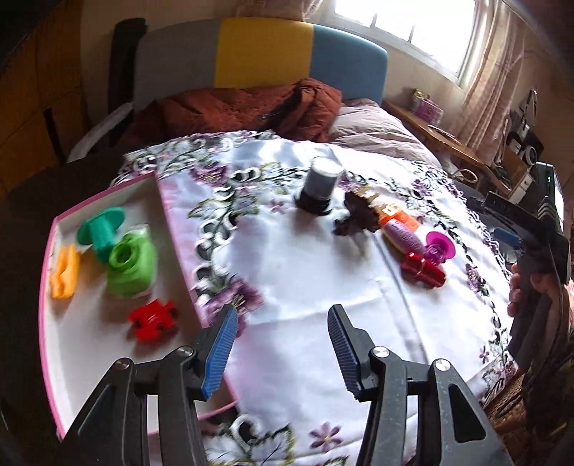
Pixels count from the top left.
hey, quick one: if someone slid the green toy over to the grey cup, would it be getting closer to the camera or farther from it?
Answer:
farther
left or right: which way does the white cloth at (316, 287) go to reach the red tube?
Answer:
right
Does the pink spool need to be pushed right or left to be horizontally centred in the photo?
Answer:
left
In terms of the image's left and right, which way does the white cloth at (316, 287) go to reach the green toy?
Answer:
left
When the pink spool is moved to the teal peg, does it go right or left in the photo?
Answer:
left
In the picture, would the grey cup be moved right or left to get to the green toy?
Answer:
left
